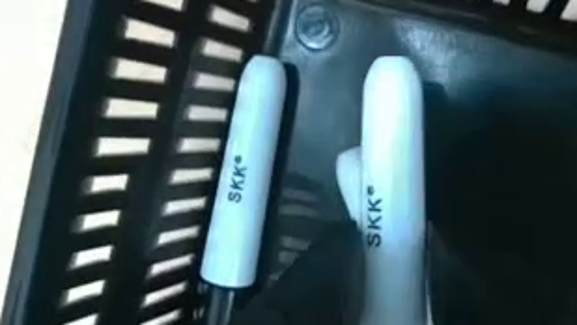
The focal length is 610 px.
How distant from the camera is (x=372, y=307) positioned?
0.099 metres

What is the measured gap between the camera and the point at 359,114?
0.137 meters

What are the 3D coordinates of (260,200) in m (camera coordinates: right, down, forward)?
(-0.006, 0.009, 0.139)

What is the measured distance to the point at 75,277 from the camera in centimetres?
11.3

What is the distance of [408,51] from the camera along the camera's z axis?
0.132m

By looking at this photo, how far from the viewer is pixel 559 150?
12.5 centimetres

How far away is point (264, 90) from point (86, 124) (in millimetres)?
43

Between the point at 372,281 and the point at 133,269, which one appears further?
the point at 133,269

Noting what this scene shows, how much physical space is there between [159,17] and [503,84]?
0.072 m

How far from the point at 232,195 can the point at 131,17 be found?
0.047 metres

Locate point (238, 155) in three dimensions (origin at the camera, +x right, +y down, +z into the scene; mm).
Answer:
(-11, -2, 137)

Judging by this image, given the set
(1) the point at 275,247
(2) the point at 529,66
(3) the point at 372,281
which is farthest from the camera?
(1) the point at 275,247

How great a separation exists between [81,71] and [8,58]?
0.250ft

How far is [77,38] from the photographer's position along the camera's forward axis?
10.0 cm

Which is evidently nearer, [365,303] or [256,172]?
[365,303]

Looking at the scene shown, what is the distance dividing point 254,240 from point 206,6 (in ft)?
0.173

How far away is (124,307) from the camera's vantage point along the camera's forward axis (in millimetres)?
129

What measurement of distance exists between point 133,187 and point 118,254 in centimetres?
1.4

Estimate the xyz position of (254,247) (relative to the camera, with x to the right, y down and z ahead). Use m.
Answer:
(-0.007, 0.019, 0.140)

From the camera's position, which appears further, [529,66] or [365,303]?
[529,66]

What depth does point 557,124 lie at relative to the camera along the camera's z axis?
124mm

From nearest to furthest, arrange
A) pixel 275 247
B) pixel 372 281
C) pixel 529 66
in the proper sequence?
pixel 372 281
pixel 529 66
pixel 275 247

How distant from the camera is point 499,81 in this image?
12.7 centimetres
